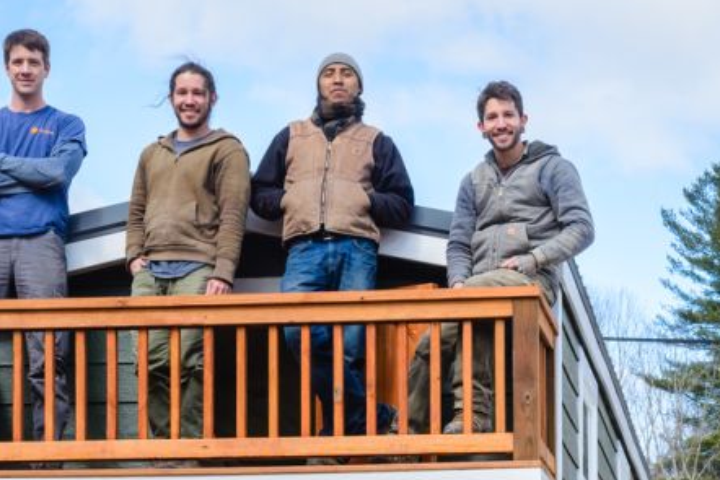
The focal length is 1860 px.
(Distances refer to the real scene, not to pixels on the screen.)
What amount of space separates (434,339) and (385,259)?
150cm

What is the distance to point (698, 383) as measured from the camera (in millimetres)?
50661

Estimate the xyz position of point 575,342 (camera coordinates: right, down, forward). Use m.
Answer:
(1.28, 0.61, 11.13)

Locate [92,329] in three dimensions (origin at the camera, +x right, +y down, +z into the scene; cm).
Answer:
(-123, 41, 851)

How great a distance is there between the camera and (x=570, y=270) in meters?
10.3

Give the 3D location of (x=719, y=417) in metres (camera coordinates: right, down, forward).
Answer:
(9.59, 4.74, 50.33)

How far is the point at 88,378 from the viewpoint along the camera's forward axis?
9800 mm

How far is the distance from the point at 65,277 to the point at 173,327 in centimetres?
98

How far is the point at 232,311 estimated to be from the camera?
846cm

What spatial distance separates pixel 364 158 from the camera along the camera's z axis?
895cm

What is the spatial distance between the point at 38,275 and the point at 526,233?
2387 mm

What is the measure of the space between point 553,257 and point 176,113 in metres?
1.96

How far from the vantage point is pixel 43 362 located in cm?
889

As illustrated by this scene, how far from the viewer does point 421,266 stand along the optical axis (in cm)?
982

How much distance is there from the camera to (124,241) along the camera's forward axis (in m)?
9.48

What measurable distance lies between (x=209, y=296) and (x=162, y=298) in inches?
8.6

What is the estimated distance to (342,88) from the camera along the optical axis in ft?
29.6

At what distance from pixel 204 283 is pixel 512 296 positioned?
155 cm
